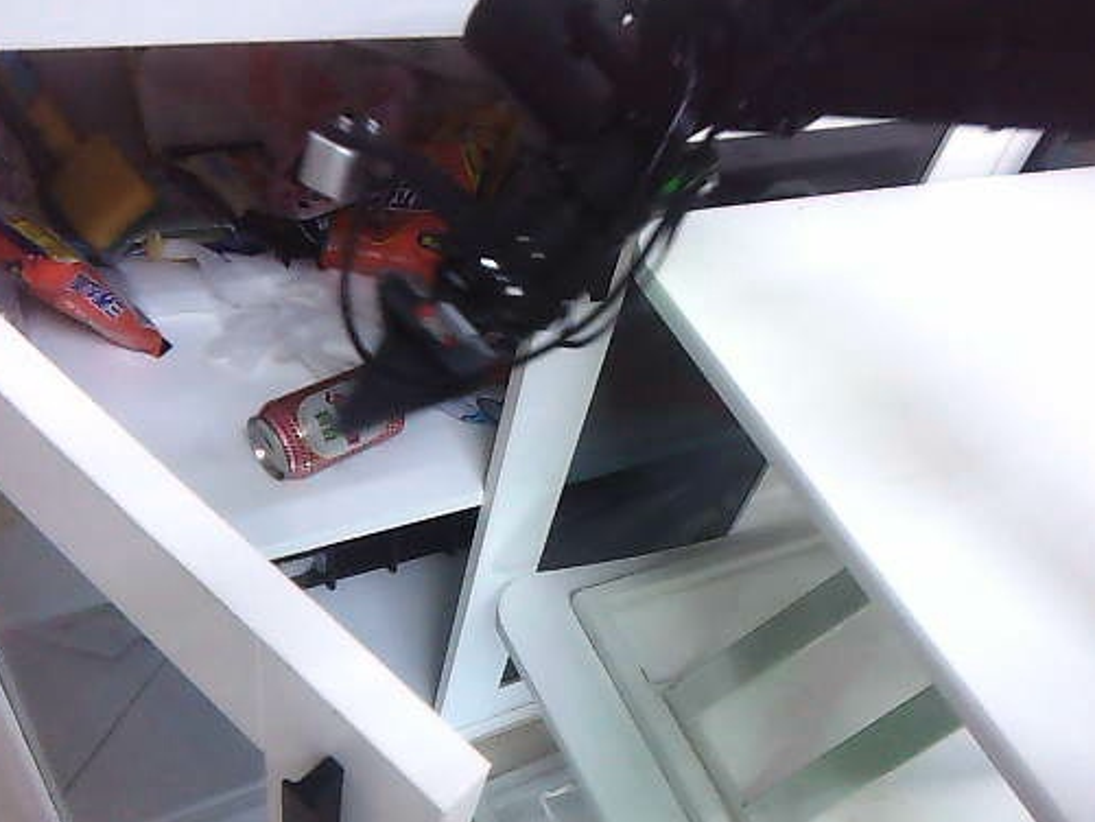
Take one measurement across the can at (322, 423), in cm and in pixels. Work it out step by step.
Actual size ≈ 6.2 cm
Endpoints: (306, 387), (339, 461)
Size in the image = √((339 - 306)² + (461 - 387)²) = 81 px
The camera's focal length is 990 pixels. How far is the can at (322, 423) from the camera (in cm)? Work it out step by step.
Distance = focal length · actual size / size in the image = 990 · 6.2 / 81 = 75.8 cm
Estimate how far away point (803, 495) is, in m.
0.510
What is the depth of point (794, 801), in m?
0.778
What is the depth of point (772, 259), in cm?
62.6
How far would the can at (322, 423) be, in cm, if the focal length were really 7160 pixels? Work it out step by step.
Distance = focal length · actual size / size in the image = 7160 · 6.2 / 81 = 548.0 cm
